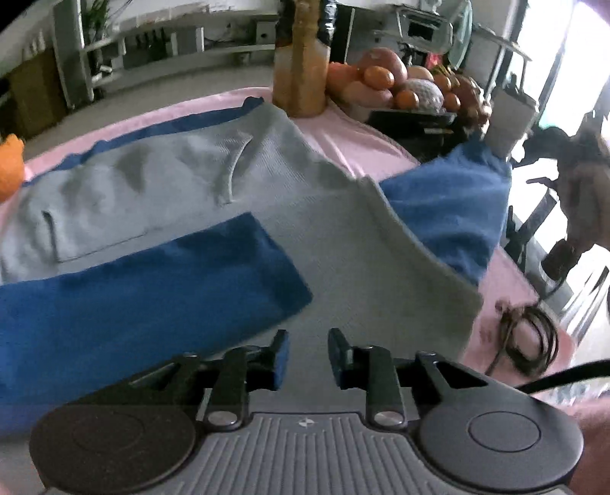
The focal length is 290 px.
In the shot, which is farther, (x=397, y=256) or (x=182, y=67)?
(x=182, y=67)

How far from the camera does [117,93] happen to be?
1473 mm

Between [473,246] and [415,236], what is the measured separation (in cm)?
6.5

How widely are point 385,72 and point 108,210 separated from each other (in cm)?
38.7

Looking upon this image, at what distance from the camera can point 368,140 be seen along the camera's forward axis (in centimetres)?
35.0

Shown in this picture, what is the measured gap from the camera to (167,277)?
0.629ft

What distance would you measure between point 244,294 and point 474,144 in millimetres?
432

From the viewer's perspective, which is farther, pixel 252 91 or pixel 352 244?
pixel 252 91

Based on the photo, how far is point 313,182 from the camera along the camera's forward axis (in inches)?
10.32

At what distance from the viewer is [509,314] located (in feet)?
0.66

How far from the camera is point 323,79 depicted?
1.131ft

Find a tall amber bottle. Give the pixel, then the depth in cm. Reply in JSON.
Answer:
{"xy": [302, 61], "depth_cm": 31.2}

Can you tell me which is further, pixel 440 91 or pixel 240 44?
pixel 240 44

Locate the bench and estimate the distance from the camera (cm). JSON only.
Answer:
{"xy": [351, 140], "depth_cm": 34.9}

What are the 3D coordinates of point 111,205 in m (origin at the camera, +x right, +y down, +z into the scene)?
(-0.200, -0.063, 0.233)

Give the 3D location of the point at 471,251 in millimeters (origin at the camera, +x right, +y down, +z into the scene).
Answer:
(148, -15, 227)

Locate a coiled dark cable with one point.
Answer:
(530, 338)

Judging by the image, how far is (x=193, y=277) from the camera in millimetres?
194

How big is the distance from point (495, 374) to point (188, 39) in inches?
87.84

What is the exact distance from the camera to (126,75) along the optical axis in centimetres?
140.3
